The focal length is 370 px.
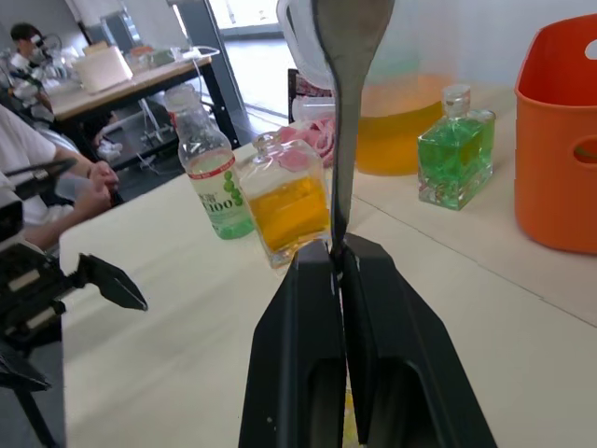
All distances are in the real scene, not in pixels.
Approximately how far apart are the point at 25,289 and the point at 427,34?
1.566ft

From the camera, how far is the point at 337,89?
0.085 metres

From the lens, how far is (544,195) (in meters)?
0.324

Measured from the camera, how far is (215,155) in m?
0.434

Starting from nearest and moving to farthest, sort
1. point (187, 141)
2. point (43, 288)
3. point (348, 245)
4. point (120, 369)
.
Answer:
1. point (348, 245)
2. point (43, 288)
3. point (120, 369)
4. point (187, 141)

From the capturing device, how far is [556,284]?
0.317m

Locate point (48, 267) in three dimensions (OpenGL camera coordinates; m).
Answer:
(-0.198, -0.036, -0.288)

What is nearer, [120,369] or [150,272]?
[120,369]

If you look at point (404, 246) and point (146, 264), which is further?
point (146, 264)

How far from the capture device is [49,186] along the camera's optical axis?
0.974 feet

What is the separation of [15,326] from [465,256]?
398 millimetres

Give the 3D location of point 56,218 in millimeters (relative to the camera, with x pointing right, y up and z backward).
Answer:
(-681, 7, -1026)

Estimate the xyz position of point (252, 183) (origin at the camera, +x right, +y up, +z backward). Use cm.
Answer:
(-4.7, 3.9, -37.8)

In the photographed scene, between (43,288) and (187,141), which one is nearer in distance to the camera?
(43,288)

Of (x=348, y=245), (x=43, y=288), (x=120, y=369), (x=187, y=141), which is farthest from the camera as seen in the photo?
(x=187, y=141)

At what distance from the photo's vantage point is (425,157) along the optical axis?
42.9cm

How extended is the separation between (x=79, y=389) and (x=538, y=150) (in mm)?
468

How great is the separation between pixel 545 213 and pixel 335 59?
0.334m

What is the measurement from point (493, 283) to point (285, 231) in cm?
21.3

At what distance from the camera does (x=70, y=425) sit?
0.318 meters

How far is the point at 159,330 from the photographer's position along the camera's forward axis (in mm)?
385

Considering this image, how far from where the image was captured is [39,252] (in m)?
0.286

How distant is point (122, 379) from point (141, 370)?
0.71 inches
